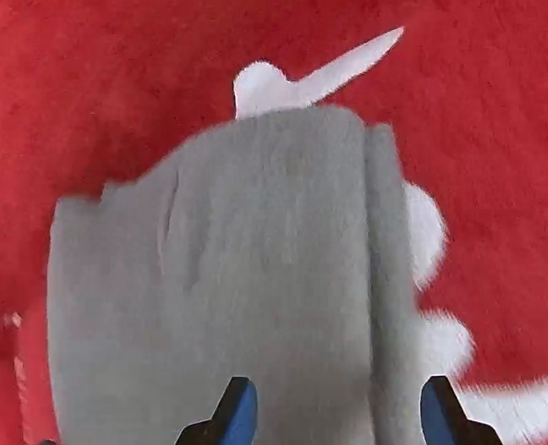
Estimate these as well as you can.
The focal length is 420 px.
Prompt: the camera and the spot at pixel (544,26) less than 0.4 meters apart? Return a boolean.
Response: True

Prompt: the camera and the spot at pixel (375,202) less than 0.4 meters apart? Return a boolean.
Response: True

Prompt: the camera and the spot at pixel (270,341) less than 0.09 meters apart? Return a boolean.
Response: False

Prompt: the camera and the spot at pixel (415,198) less than 0.4 meters apart? Return a boolean.
Response: True

Prompt: the camera and the spot at pixel (507,268) less than 0.3 meters apart? Return a boolean.
Response: True

Prompt: the camera and the spot at pixel (204,204) less than 0.4 meters apart? Return a boolean.
Response: True

